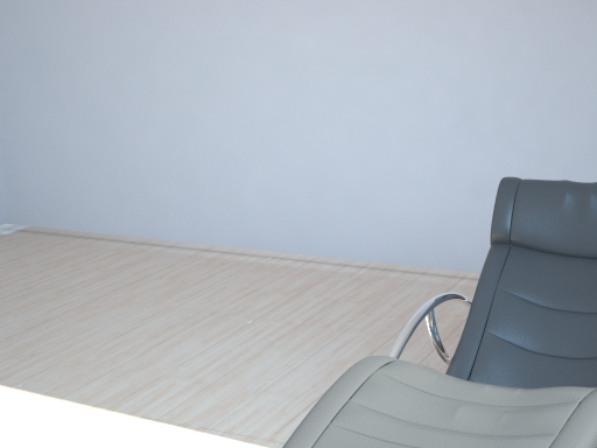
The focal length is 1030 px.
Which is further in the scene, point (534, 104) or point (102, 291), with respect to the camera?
point (102, 291)

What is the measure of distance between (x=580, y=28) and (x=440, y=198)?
1.25 metres

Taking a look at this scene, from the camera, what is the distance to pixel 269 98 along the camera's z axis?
628 centimetres

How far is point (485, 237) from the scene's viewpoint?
229 inches

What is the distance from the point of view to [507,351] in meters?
3.45

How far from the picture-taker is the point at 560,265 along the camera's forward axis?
12.1 feet

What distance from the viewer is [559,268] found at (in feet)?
12.1

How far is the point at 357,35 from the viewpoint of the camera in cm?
592

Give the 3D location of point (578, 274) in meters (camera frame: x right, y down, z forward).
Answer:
(1.00, 0.18, 3.63)

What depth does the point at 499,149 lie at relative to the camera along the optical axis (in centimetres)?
567

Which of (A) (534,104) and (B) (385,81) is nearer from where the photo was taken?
(A) (534,104)

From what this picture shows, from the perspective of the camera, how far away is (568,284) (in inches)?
142

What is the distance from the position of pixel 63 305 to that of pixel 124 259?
0.92 meters

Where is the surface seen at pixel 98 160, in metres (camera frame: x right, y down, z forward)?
(-1.32, -0.42, 6.98)

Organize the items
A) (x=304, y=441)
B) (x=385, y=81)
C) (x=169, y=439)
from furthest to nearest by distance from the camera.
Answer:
(x=385, y=81)
(x=169, y=439)
(x=304, y=441)

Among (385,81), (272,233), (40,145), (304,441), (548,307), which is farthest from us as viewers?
(40,145)

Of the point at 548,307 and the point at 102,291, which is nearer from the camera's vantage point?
the point at 548,307

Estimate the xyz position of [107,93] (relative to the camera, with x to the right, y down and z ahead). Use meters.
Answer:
(-1.23, -0.85, 6.83)

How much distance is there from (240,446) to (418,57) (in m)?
2.71

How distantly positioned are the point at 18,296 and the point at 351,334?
1.98 meters

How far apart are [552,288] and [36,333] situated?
2.77 meters

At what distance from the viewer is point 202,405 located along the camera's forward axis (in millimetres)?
4310

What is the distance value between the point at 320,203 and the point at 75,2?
82.8 inches
